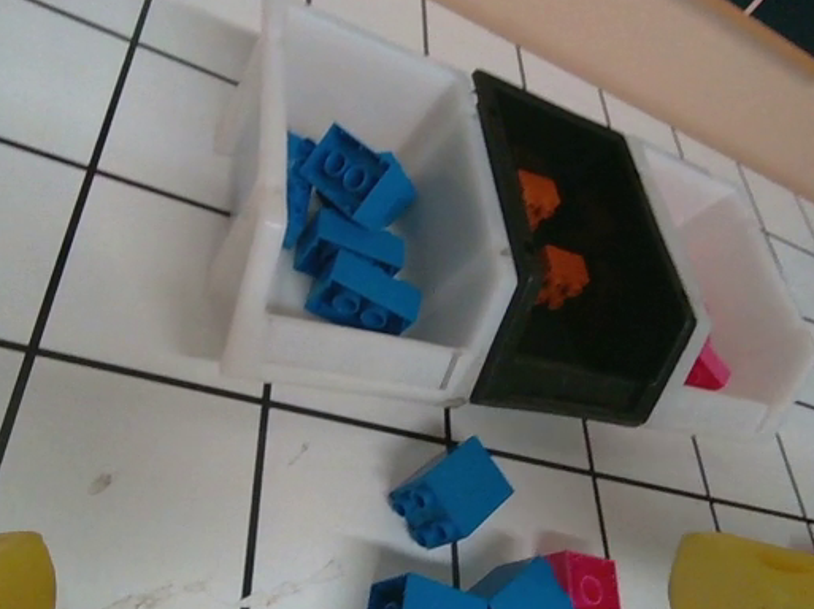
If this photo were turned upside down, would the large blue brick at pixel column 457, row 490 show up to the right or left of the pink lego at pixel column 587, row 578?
right

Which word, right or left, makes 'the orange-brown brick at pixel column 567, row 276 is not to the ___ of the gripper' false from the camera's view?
right

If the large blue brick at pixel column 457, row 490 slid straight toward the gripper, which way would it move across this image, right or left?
left

